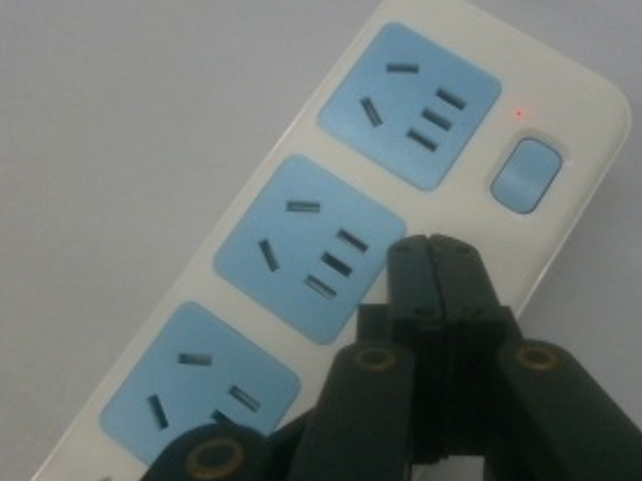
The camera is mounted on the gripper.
[request] Camera distance of the small red light at [518, 113]?
[reply] 11.4 cm
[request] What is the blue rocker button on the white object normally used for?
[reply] Turning the power on or off
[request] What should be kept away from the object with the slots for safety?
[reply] Water and metal objects
[request] does pixel [286, 63] exceed 10 cm in distance from the camera
True or false?
[reply] True
[request] between pixel [535, 238] and pixel [392, 344] which is further from camera
[reply] Pixel [535, 238]
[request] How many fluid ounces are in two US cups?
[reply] 16 fluid ounces
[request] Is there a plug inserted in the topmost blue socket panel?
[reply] No, it's empty
[request] Need depth of the strip at [277, 254] from the camera.
[reply] 11.7 cm
